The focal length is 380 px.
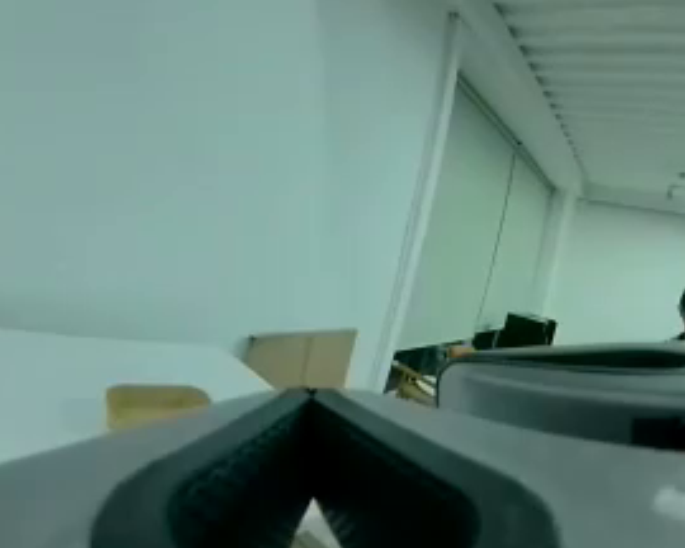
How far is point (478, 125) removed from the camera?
2.53 m

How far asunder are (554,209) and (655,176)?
128.3 cm

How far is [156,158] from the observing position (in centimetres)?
87.3

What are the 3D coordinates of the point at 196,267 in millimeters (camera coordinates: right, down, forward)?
(-416, -10, 1055)

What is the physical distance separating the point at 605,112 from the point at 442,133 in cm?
202.1

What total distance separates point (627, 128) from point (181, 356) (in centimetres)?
381.5

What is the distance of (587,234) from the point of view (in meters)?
4.79

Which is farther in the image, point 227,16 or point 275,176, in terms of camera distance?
point 275,176

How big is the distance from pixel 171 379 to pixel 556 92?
3.21 meters

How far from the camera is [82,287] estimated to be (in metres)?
0.83

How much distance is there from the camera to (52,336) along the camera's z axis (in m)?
0.71

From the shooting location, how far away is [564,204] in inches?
175.39

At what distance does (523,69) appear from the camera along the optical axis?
2.26m

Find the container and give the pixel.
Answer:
(156, 409)

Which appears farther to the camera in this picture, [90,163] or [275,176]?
[275,176]

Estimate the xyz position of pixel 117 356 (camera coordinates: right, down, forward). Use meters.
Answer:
(-0.474, 0.193, 0.750)

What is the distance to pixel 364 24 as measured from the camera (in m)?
1.27

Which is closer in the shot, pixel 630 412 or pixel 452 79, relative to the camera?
pixel 630 412
